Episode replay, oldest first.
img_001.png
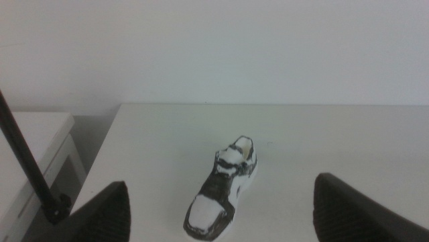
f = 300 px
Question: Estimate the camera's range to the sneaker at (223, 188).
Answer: Approximately 37.1 centimetres.

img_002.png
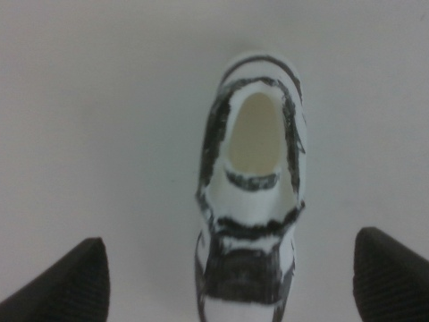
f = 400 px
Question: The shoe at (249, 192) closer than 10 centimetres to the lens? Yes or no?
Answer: No.

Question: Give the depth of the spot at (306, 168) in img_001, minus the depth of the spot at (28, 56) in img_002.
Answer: 23.2 centimetres.

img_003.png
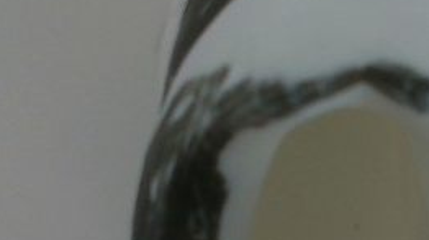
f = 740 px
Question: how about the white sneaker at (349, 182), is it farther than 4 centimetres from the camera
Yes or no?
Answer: Yes.

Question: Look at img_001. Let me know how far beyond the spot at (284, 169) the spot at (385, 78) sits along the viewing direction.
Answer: Approximately 11.1 centimetres.

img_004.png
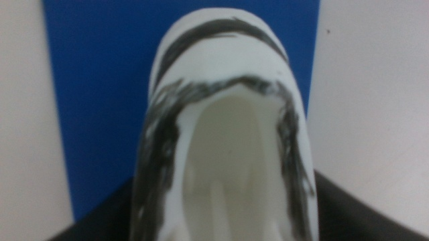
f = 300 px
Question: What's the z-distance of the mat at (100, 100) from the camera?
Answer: Approximately 13.5 centimetres.

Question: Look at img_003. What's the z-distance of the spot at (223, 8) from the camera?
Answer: Approximately 8.8 centimetres.

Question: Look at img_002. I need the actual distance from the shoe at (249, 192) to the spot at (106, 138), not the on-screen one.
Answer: Approximately 11.2 centimetres.

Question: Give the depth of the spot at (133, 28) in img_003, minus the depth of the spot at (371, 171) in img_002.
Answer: -9.4 centimetres.

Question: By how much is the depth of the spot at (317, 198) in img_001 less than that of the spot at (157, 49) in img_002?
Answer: 12.3 centimetres.

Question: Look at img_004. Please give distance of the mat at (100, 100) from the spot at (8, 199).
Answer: Approximately 6.9 centimetres.

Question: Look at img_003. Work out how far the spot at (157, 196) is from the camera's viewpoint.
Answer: Approximately 7.8 centimetres.

